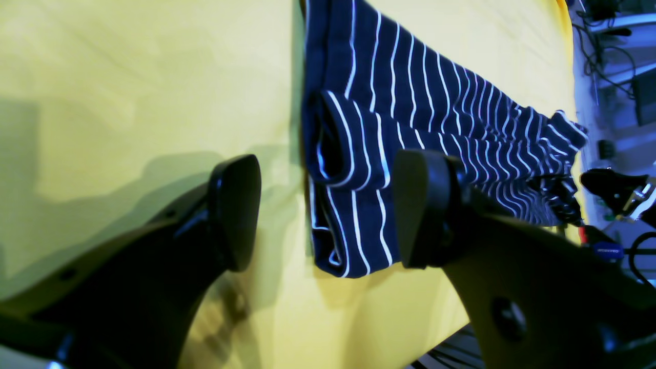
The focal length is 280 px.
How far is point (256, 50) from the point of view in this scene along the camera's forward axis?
0.14m

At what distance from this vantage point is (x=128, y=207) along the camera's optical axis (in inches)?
4.15

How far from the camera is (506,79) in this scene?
0.37 metres

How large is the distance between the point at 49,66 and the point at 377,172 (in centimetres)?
15.4

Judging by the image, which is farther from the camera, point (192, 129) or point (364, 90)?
point (364, 90)

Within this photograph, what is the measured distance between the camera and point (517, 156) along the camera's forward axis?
0.36 m

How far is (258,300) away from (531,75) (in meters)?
0.53

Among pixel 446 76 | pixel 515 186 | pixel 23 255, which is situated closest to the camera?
pixel 23 255

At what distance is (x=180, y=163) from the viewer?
0.382 feet

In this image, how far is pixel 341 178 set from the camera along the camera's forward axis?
0.15 meters

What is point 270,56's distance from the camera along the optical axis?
0.14 meters

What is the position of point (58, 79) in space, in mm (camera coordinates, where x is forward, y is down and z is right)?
(94, -37, -94)

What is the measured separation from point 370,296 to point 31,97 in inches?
7.50

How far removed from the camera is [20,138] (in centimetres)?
8.8

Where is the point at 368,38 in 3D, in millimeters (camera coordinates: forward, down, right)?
(191, -102, 24)

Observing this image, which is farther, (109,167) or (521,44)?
(521,44)

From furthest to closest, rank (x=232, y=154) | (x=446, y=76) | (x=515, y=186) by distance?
(x=515, y=186)
(x=446, y=76)
(x=232, y=154)

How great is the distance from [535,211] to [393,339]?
328mm

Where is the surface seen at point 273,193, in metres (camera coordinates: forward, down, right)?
(0.144, 0.003, -0.031)

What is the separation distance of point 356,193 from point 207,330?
0.10 m

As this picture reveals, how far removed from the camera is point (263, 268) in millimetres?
143

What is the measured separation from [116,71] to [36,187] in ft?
0.16

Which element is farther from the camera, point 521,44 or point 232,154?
point 521,44
